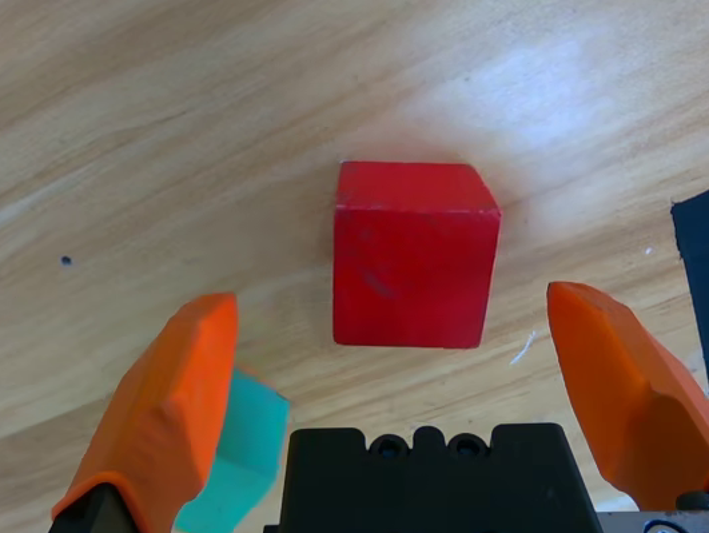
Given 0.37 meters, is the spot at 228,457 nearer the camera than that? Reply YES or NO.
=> YES
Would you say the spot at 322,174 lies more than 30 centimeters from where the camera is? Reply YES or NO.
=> NO
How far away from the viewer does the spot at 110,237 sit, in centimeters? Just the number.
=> 17.5
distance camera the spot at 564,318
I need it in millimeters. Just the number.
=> 132
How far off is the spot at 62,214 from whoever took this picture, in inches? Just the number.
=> 6.8
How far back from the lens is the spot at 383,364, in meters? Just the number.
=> 0.195
